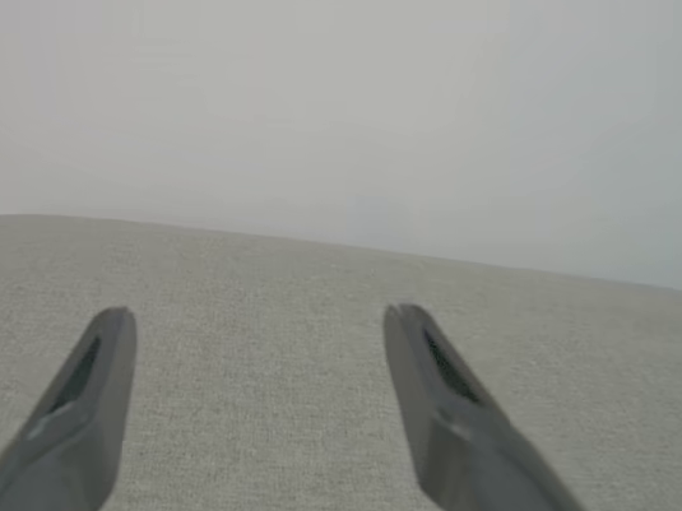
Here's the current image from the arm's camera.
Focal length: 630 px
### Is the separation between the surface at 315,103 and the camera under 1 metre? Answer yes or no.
yes

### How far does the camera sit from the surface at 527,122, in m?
0.638

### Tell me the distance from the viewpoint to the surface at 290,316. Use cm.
38.6

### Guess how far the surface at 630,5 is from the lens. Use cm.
59.6

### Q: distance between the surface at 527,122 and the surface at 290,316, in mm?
371

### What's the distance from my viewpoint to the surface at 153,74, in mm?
563

